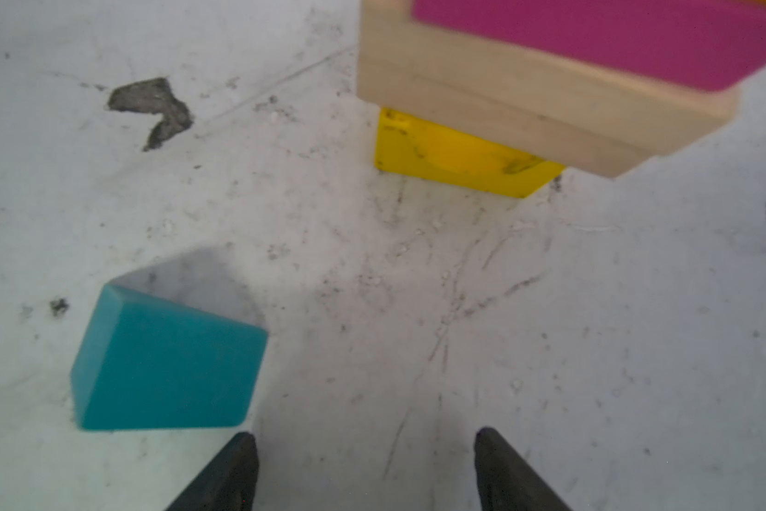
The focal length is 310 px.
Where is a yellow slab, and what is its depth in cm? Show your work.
Pixel: (419, 148)
Edge pixels: (377, 136), (538, 188)
Size in pixels = √((538 − 377)² + (188 − 136)²) = 169 px
True size ≈ 5.6 cm
Depth = focal length × true size / size in pixels = 310 × 5.6 / 169 = 10.3 cm
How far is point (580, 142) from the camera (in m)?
0.076
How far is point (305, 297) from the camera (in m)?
0.108
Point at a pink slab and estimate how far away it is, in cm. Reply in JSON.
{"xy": [690, 42], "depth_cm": 5.0}
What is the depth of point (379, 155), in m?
0.105
